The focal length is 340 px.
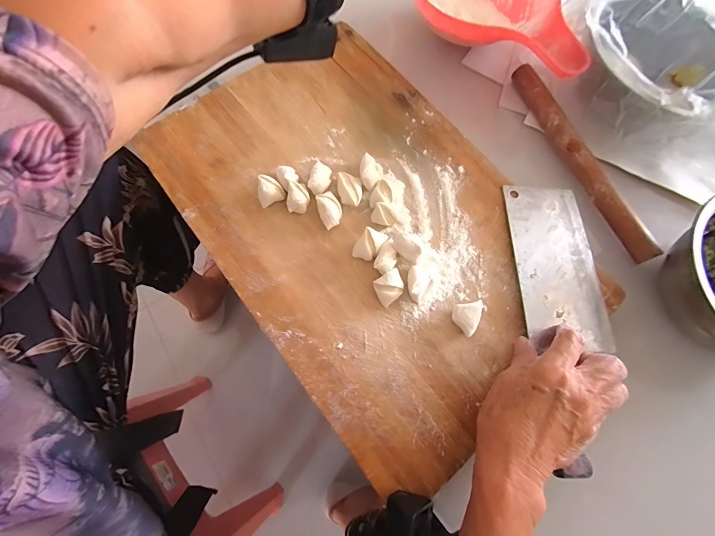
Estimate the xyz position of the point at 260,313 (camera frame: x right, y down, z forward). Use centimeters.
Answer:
(-9.3, 4.4, 32.5)

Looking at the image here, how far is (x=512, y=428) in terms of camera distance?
9.89 inches

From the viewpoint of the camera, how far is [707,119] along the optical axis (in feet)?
1.12

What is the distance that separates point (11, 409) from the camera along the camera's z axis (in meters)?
0.13

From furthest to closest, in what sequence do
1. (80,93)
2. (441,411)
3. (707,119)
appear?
(707,119), (441,411), (80,93)

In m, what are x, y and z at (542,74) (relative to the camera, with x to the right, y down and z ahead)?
(0.239, -0.251, 0.437)

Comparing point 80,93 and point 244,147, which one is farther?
point 244,147

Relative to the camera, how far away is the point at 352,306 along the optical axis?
1.081 ft

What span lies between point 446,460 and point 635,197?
0.47 m

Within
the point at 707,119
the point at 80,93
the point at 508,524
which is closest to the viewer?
the point at 80,93

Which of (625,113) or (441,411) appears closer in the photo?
(441,411)

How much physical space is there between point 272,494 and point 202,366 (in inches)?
11.68

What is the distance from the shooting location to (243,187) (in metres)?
0.36

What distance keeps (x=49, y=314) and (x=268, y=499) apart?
1.602 feet

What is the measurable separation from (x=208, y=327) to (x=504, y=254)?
0.65 meters

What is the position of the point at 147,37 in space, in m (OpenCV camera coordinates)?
(-0.101, -0.111, 0.163)

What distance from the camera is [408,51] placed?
1.625 feet

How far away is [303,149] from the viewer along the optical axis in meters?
0.38

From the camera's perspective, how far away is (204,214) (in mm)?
353

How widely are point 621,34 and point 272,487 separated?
0.87 m

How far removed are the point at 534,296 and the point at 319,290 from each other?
210 mm

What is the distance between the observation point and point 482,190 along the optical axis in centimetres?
37.4
